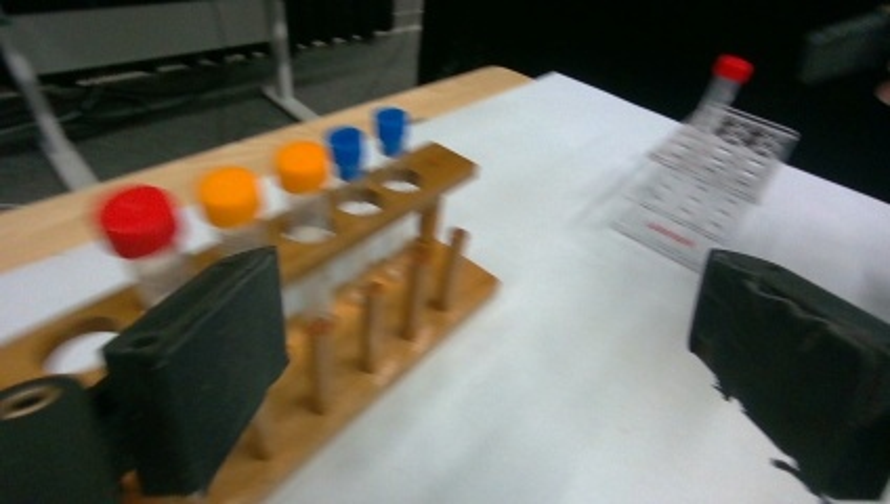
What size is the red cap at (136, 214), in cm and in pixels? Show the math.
True size: about 2.0 cm
Opposite edges: (128, 190), (149, 252)
Apparent size = sqrt((149 - 128)^2 + (252 - 190)^2) = 65 px
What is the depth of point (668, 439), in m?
0.24
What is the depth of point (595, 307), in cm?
30.8
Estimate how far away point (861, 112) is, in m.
0.75
